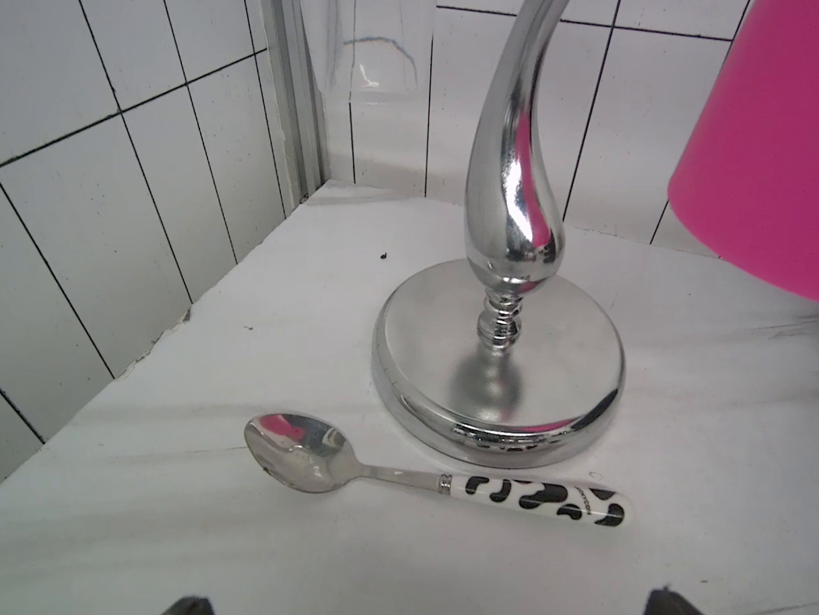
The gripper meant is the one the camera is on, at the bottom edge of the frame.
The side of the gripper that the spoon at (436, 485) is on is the right.
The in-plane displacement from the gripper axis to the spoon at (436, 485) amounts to 1 cm to the right and 7 cm down.
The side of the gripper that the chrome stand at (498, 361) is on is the right.
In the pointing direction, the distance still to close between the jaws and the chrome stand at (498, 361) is 17 cm.
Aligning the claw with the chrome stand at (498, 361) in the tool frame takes 5 cm to the right and 4 cm down.
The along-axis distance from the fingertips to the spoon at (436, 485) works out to 11 cm.
